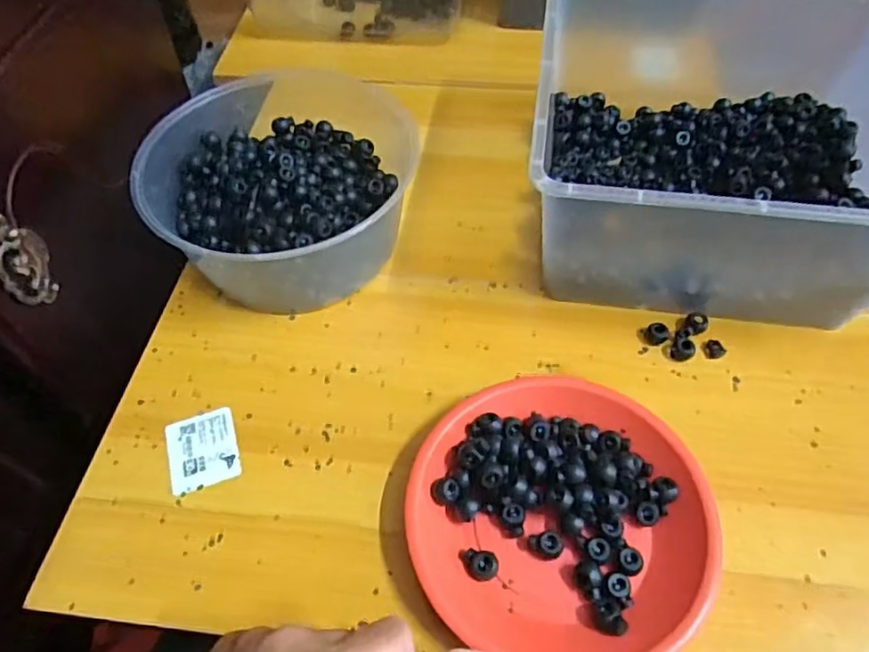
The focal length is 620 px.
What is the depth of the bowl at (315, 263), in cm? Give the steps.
Edges: (129, 173), (415, 173)
True span ≈ 26.1 cm
Apparent span = 415 - 129 = 286 px
Distance from the camera = focal length · true span / apparent span = 620 · 26.1 / 286 = 56.6 cm
